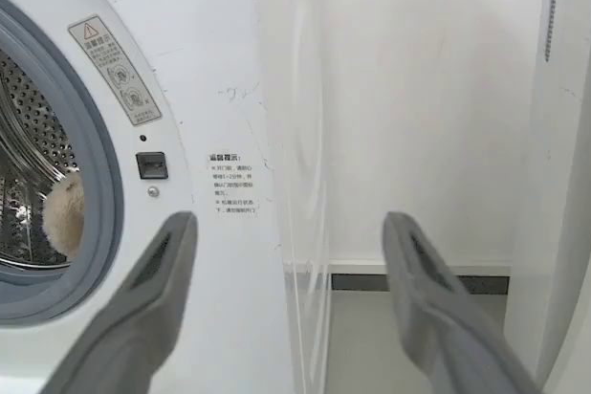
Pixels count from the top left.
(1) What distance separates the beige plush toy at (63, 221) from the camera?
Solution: approximately 20.7 in
